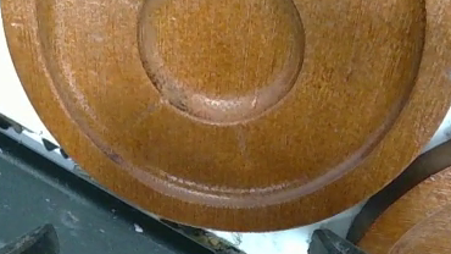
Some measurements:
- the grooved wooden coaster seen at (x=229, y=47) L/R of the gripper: right
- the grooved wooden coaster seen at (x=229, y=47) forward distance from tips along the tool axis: 18 millimeters
